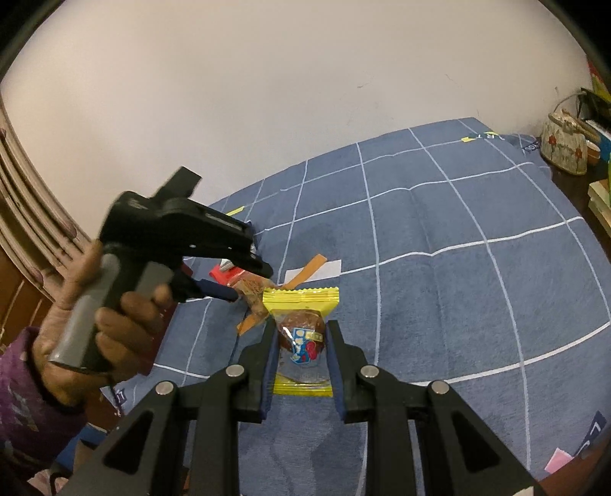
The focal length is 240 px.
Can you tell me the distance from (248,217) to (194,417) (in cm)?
44.3

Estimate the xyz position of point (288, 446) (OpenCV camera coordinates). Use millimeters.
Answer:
(-11, 154, 154)

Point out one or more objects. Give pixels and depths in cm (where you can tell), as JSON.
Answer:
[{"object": "yellow-edged snack packet", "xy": [302, 340], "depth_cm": 10.9}, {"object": "purple sleeve", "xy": [23, 401]}]

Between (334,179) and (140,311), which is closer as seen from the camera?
(140,311)

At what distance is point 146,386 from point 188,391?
1.096 ft

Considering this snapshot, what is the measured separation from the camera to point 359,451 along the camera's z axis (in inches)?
5.07

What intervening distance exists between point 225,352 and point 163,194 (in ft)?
0.624

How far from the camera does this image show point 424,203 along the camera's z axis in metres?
0.262

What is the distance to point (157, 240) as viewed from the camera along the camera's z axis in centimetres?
15.0

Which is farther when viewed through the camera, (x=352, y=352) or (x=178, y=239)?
(x=178, y=239)

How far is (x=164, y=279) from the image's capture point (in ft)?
0.535

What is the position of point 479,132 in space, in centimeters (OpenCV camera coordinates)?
(34.3, -25.2, 30.1)

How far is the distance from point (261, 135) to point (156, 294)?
48.3cm

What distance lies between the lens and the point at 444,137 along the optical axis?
341 millimetres

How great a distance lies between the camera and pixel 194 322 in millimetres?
328

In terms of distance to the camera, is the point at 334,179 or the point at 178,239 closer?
the point at 178,239

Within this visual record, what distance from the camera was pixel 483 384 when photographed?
11.6 centimetres

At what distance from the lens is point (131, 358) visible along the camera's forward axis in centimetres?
11.7
